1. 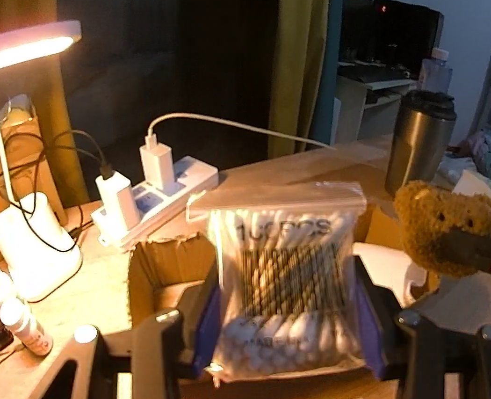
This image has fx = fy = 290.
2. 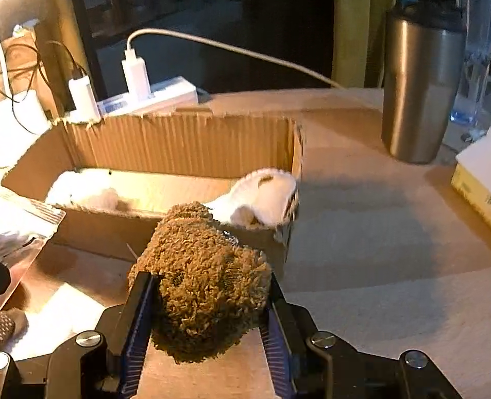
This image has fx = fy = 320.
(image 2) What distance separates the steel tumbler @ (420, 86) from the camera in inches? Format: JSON {"value_in": 10.2}
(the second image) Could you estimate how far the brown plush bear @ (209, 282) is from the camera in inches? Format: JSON {"value_in": 4.1}
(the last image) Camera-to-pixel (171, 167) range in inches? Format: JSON {"value_in": 12.5}
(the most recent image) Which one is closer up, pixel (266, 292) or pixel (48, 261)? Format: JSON {"value": "pixel (266, 292)"}
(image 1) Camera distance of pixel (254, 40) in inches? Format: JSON {"value_in": 34.8}
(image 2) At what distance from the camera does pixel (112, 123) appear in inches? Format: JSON {"value_in": 11.7}
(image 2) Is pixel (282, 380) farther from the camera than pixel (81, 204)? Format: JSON {"value": false}
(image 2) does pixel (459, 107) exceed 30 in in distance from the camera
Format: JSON {"value": false}
